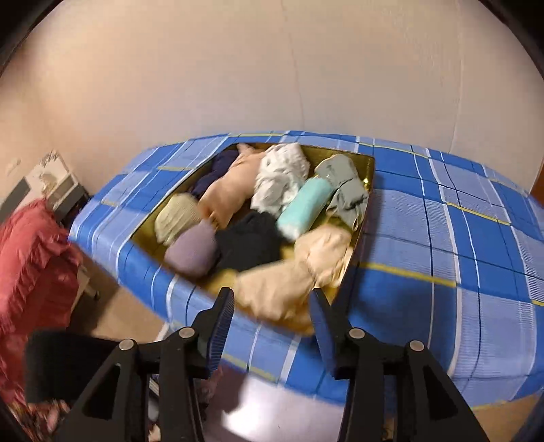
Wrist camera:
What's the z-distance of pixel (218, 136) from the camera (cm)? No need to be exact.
I'd estimate 59cm.
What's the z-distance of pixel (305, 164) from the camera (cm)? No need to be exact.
I'd estimate 28cm.
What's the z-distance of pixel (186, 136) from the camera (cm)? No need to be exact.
I'd estimate 65cm.
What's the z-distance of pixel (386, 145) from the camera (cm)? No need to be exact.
I'd estimate 39cm.
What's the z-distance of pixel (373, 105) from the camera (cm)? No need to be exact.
I'd estimate 36cm.
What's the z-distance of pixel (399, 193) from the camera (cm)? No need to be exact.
I'd estimate 28cm.
